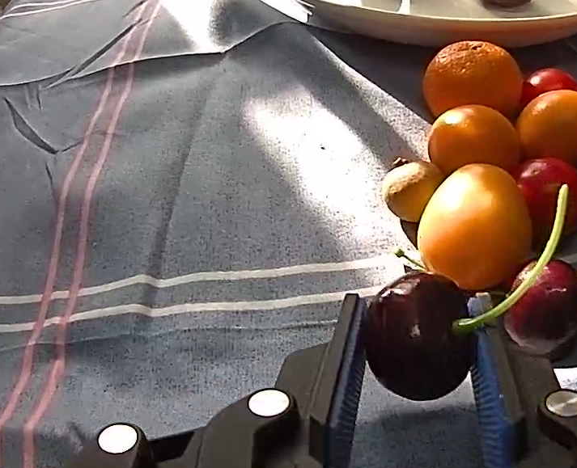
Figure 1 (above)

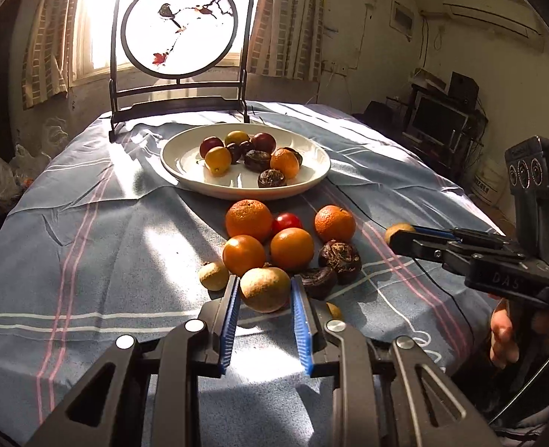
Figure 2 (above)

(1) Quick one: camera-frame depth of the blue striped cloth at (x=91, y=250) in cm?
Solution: 18.0 cm
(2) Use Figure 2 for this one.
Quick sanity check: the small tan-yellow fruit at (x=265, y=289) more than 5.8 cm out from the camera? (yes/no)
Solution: yes
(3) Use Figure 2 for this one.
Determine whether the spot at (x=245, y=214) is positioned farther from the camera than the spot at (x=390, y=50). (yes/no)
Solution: no
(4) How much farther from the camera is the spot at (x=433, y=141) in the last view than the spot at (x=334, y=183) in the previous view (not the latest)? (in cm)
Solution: 106.6 cm
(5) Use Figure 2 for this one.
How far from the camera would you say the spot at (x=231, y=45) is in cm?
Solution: 46.9 cm
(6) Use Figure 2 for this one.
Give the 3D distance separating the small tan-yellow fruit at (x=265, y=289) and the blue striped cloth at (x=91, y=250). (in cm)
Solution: 19.2 cm
